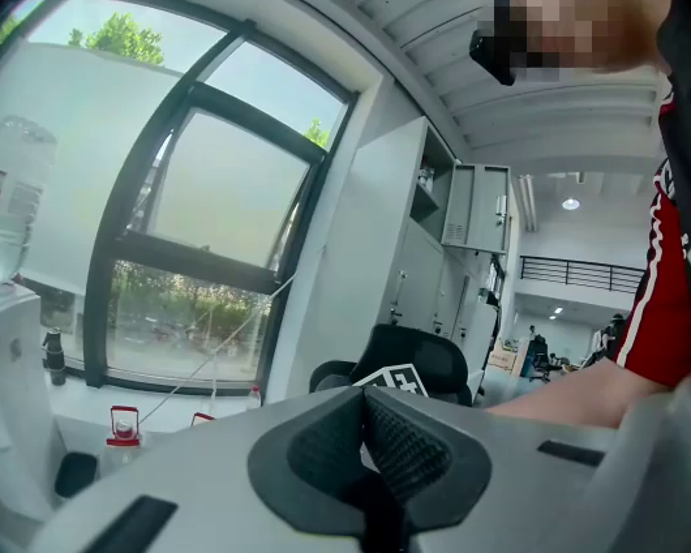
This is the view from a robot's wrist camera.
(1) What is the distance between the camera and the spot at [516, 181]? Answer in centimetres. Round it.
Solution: Its depth is about 388 centimetres.
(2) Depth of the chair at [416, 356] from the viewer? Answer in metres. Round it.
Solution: Roughly 0.50 metres.
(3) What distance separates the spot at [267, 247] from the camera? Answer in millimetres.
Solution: 1190 millimetres.
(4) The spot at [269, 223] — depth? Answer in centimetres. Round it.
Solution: Looks like 117 centimetres.
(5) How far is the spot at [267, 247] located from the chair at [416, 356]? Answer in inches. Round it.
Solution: Approximately 41 inches.
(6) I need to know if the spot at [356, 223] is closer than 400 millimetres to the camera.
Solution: Nope.
